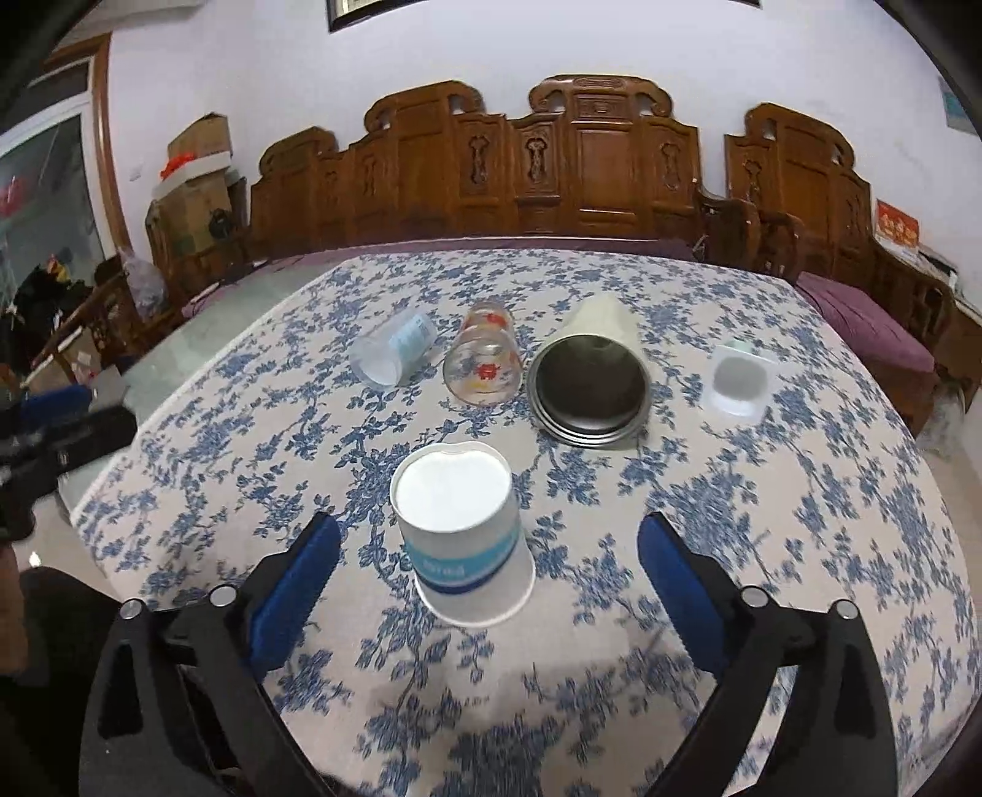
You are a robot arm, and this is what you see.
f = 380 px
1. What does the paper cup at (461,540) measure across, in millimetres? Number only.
52
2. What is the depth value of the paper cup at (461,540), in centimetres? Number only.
14.2
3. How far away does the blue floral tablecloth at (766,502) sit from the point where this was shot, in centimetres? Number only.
21.5
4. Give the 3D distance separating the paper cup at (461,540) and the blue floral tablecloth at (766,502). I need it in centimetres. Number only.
22.6
